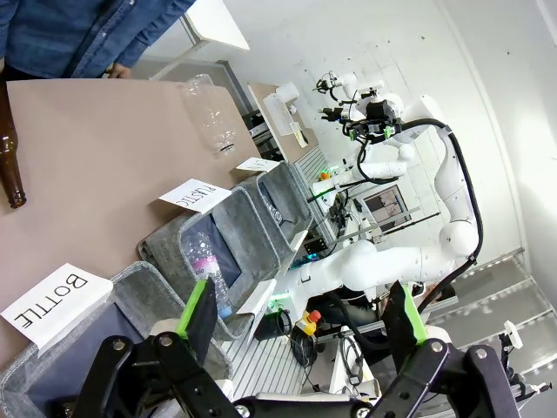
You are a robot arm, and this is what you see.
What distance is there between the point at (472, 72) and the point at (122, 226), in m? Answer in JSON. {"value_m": 3.738}
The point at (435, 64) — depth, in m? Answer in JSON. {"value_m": 2.937}
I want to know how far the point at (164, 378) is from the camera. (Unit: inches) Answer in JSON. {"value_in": 3.5}
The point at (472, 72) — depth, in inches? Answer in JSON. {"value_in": 111.5}
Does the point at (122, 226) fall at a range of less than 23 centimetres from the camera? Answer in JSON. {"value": false}
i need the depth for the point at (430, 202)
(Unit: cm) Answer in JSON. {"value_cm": 345.3}
